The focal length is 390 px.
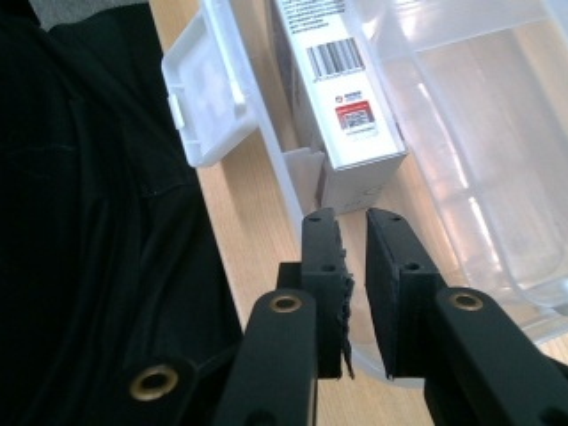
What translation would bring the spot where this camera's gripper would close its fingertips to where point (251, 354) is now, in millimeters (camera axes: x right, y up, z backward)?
(-24, -15, 53)

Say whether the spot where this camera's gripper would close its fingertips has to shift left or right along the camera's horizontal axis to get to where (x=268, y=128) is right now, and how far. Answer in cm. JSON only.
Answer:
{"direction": "left", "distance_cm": 2.5}

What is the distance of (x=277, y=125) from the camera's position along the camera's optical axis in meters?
0.262

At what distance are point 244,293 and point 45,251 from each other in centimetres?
12.7

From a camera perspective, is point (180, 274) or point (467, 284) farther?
point (180, 274)

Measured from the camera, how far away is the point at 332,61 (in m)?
0.178

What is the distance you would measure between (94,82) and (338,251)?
32.1cm

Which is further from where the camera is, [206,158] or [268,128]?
[206,158]

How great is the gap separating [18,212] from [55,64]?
5.24 inches

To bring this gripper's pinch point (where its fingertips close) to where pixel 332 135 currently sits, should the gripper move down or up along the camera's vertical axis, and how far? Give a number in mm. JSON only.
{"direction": "up", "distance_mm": 41}

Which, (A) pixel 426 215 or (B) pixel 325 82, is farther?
(A) pixel 426 215

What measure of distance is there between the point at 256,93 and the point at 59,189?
0.173m

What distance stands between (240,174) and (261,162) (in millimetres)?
16

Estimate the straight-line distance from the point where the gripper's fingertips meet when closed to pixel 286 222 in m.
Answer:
0.140

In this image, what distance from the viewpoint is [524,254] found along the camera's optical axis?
0.244 m

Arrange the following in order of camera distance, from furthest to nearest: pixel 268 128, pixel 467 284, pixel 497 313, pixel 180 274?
pixel 180 274 > pixel 467 284 > pixel 268 128 > pixel 497 313

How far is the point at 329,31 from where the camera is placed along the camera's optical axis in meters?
0.183

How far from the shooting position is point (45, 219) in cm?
25.7

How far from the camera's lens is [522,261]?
0.242 metres

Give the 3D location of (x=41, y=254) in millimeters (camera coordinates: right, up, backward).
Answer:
(-148, -26, -251)

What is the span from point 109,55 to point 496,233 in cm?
35.0

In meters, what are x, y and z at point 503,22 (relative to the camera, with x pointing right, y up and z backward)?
(0.172, 0.150, -0.286)

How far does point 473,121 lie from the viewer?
268 mm

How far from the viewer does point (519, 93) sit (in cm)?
27.4

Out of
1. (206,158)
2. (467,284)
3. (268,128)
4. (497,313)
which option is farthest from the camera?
(467,284)

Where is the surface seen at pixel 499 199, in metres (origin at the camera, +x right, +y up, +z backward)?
(0.149, 0.009, -0.253)

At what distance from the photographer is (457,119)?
26.9 centimetres
